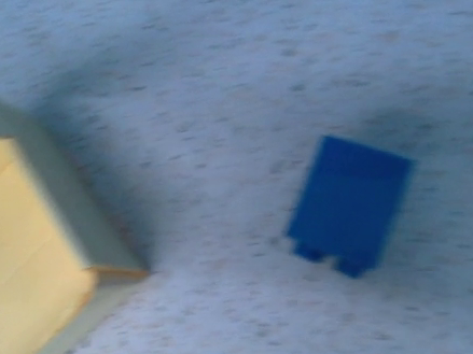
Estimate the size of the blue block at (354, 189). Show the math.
Actual span ≈ 3.8 cm
Opposite edges: (330, 255), (369, 148)
Span in pixels = √((369 - 330)² + (255 - 148)²) = 114 px
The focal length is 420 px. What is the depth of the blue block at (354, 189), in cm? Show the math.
Distance from the camera = focal length · actual span / span in pixels = 420 · 3.8 / 114 = 14.0 cm
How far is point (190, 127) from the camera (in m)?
0.195
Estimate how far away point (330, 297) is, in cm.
16.9
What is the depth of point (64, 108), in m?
0.215
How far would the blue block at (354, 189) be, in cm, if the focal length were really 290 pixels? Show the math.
Distance from the camera = focal length · actual span / span in pixels = 290 · 3.8 / 114 = 9.7 cm
